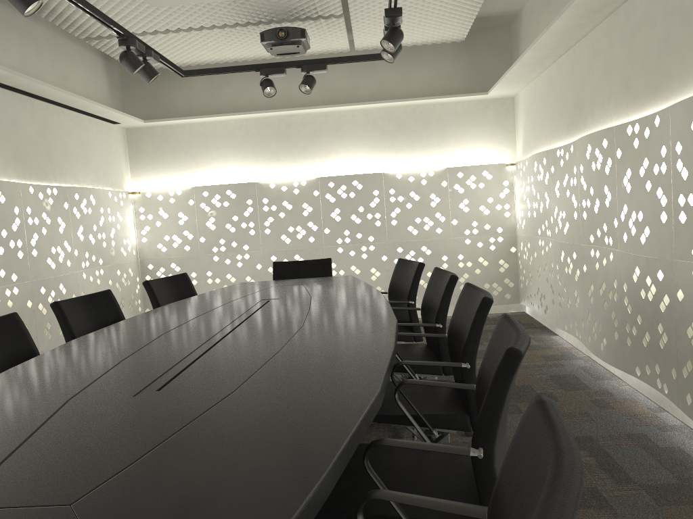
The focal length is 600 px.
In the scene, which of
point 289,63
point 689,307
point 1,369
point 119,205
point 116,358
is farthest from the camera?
point 119,205

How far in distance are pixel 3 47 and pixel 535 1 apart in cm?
384

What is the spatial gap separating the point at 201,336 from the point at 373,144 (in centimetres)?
387

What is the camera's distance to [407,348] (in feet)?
9.53

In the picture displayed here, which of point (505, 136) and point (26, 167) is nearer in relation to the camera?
point (26, 167)

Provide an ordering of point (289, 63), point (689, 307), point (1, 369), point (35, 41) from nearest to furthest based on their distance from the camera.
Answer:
point (1, 369)
point (689, 307)
point (289, 63)
point (35, 41)

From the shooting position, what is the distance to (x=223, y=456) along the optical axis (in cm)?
103

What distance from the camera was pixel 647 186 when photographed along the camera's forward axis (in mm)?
2937

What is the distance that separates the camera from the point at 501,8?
198 inches

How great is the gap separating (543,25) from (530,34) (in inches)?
15.8

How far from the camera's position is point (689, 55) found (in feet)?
8.10

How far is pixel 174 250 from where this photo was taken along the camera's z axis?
18.7 feet

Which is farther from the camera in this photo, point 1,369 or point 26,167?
point 26,167

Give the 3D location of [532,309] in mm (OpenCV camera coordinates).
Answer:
(1615, 433, 5219)

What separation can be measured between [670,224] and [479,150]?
3.17 meters

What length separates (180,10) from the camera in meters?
4.03

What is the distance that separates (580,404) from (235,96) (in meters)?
4.16

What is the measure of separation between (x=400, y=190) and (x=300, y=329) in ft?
11.8

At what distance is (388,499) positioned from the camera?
3.39 ft

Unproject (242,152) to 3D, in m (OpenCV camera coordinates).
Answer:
(-1.00, -1.03, 5.75)

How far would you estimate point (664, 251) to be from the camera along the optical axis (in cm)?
264

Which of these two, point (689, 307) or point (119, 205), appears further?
point (119, 205)

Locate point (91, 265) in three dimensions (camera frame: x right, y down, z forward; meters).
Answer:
(-2.06, 0.05, 4.86)
